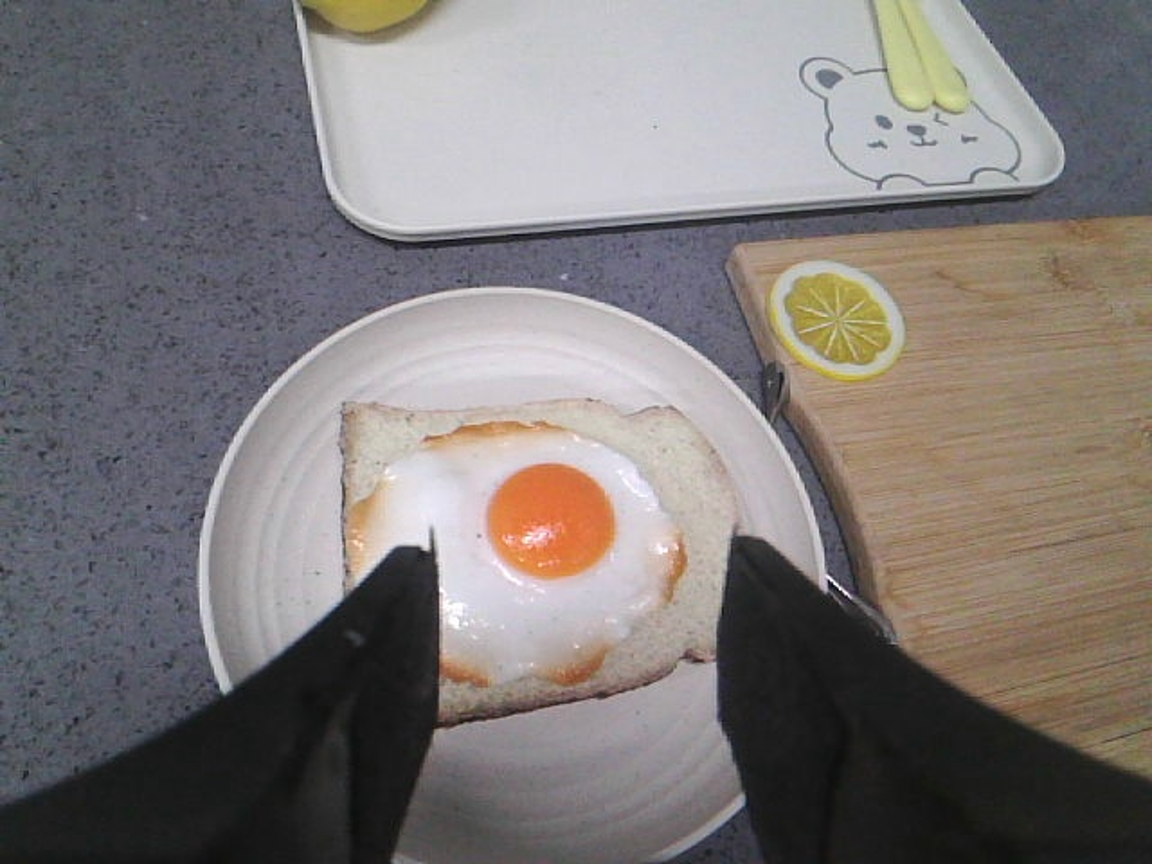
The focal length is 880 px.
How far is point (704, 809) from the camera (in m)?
0.256
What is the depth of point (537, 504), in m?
0.284
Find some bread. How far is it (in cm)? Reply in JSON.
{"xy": [670, 450], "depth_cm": 31.4}
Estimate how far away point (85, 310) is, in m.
0.321
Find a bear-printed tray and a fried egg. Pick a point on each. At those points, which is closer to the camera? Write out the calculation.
Bear-printed tray: pixel (494, 116), depth ≈ 41.0 cm
Fried egg: pixel (558, 544), depth ≈ 28.0 cm
Comparison: 28.0 < 41.0
Answer: fried egg
